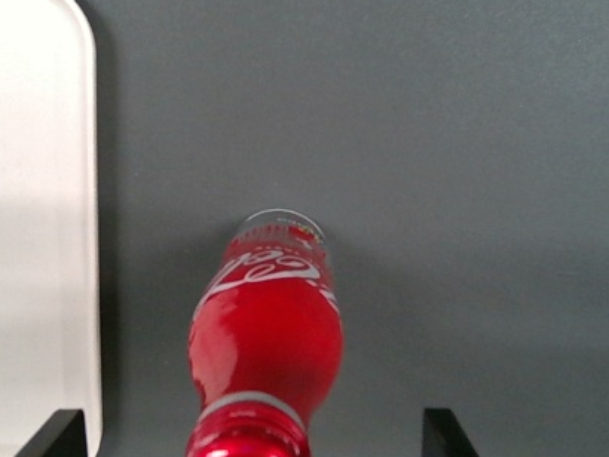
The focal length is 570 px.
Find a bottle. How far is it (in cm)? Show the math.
Position in the image: (266, 337)
Endpoints: (190, 367), (326, 394)
Apparent span = √((326 − 190)² + (394 − 367)²) = 139 px
True span ≈ 4.3 cm
Depth = focal length × true span ÷ apparent span = 570 × 4.3 ÷ 139 = 17.6 cm
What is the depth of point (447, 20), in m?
0.268
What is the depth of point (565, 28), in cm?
26.8
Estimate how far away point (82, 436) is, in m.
0.139
